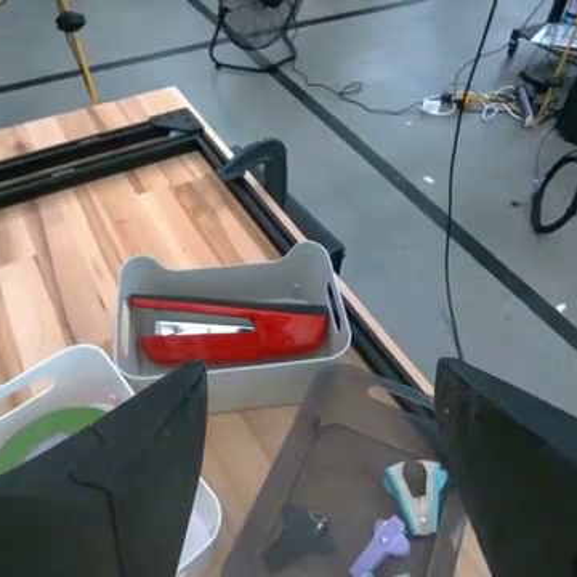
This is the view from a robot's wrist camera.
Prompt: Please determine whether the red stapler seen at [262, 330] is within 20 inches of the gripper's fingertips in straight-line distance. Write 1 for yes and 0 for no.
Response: 1

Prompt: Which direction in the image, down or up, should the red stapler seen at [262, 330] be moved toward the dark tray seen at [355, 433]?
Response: down

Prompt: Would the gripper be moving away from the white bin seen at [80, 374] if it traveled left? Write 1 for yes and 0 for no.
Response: 0

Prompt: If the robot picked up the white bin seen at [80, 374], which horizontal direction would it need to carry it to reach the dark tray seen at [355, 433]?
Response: right

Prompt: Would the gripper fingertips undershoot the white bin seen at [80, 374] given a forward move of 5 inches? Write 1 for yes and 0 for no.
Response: 1

